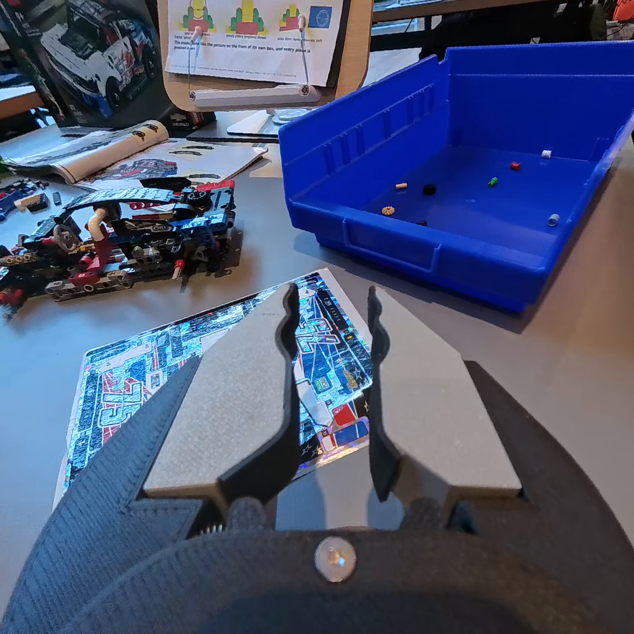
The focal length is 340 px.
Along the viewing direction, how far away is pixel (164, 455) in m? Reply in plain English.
Around 0.070 m.
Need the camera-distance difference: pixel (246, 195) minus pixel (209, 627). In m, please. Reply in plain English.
Depth difference is 0.395 m.
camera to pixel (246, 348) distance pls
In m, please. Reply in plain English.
It's about 0.099 m away.
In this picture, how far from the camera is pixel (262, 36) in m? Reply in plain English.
I'd estimate 0.491 m.
